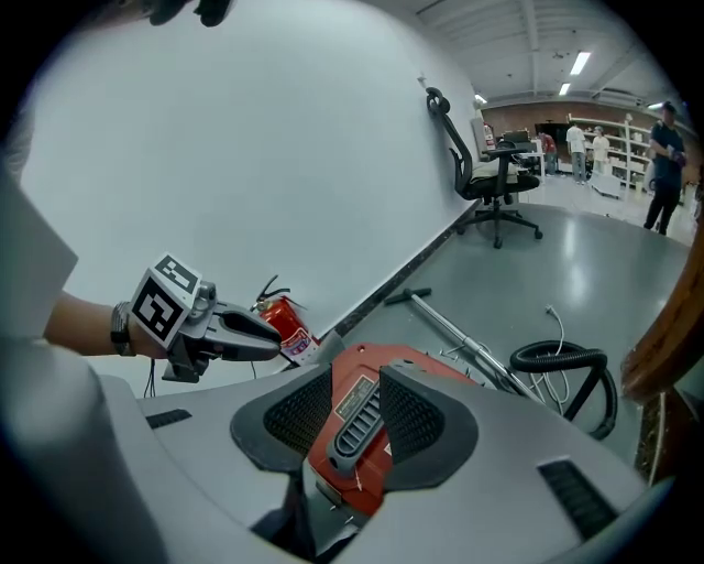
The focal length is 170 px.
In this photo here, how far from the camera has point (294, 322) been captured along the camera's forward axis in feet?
1.779

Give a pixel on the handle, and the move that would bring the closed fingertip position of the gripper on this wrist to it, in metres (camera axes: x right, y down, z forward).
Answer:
[354, 415], offset (0.008, 0.073, 0.028)

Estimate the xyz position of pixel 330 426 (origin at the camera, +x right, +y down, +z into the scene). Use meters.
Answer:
(-0.027, 0.172, 0.162)

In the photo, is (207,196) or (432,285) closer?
(207,196)

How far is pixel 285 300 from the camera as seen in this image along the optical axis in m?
0.547

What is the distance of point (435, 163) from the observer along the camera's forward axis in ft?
3.150

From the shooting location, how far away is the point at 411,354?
0.709 ft

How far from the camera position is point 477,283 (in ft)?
2.569

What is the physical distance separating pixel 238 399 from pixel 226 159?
2.180 feet

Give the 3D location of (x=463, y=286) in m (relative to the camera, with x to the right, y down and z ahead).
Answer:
(0.600, 0.018, 0.809)

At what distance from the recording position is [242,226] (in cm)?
47.8

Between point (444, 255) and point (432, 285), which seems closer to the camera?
point (432, 285)

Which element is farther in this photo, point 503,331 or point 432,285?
point 432,285

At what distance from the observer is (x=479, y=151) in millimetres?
1393

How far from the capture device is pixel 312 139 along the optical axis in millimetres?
519

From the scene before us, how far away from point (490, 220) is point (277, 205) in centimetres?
170.9

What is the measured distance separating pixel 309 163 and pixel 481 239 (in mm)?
1273

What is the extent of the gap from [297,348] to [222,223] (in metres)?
0.495
